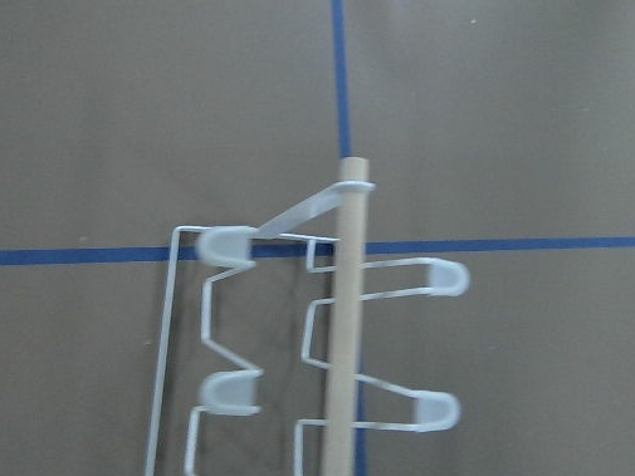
the spot at (449, 197) depth value = 52.1 cm.
depth to the spot at (206, 9) = 46.6 cm.
the spot at (321, 98) z distance from camera = 49.0 cm.
camera depth of the spot at (104, 81) = 43.0 cm.
depth to the spot at (273, 168) = 46.6 cm.
